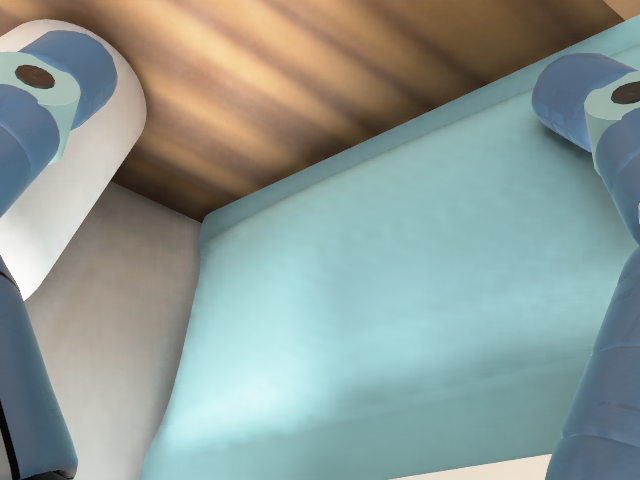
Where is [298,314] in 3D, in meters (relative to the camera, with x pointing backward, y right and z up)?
(-0.129, -0.006, -0.021)

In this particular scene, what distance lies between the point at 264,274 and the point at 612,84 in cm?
10.0

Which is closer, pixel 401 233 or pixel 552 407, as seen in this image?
pixel 552 407

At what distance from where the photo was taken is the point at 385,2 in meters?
0.159

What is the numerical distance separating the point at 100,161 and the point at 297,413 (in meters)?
0.101

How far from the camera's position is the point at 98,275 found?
0.183 metres

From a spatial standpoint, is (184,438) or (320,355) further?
(184,438)

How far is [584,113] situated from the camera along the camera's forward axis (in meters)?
0.096

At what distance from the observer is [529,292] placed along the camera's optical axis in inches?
4.05

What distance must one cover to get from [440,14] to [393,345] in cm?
11.6

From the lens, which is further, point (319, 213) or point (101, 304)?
point (101, 304)

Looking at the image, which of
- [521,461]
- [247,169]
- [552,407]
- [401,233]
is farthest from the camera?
[521,461]

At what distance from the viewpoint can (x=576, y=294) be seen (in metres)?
0.099

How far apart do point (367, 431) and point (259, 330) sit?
41 millimetres

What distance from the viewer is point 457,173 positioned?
0.402 ft

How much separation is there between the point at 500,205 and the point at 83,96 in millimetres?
97

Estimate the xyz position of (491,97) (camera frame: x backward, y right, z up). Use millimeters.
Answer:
(-169, 63, 52)

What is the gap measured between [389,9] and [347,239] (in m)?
0.087

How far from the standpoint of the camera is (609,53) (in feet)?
0.499

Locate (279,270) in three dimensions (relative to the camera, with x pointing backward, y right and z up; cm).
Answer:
(-13.9, -1.2, -0.9)

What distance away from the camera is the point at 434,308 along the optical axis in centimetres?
11.1

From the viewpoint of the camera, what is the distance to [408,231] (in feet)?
0.394

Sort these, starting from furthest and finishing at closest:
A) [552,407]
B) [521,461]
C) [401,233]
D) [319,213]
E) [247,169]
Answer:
[521,461] → [247,169] → [319,213] → [401,233] → [552,407]
